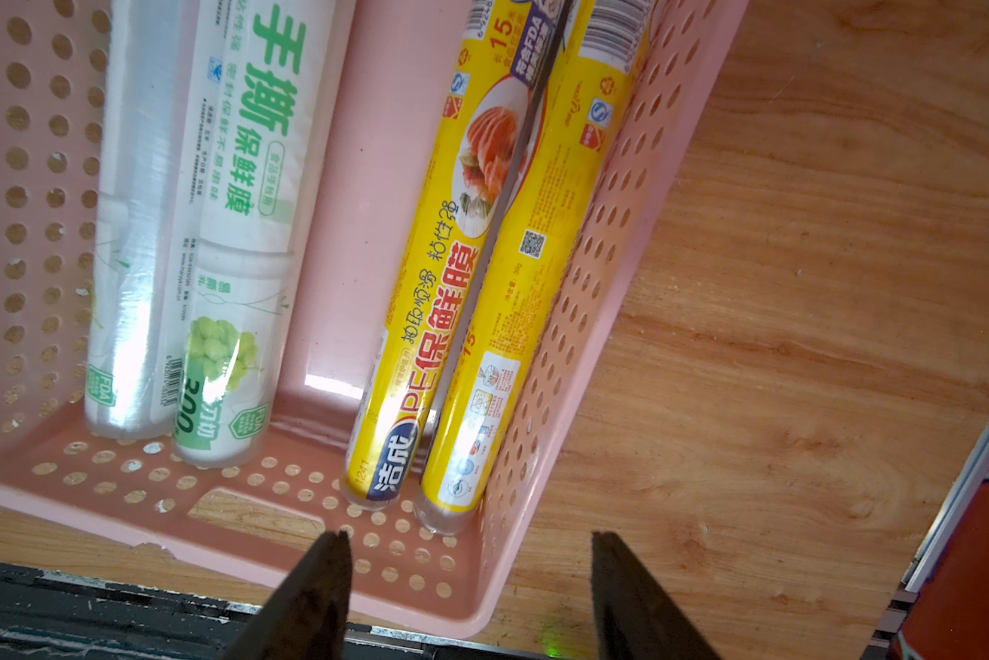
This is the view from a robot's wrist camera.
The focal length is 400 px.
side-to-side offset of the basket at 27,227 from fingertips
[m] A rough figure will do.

From here, 0.20 m to the left.

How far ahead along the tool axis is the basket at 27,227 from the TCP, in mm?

The basket at 27,227: 111 mm.

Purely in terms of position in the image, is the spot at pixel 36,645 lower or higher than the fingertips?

In the image, the spot at pixel 36,645 appears lower than the fingertips.

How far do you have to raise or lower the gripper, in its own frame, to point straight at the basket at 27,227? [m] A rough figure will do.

Go 0.05 m up.

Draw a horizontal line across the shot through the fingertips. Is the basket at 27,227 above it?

Yes.

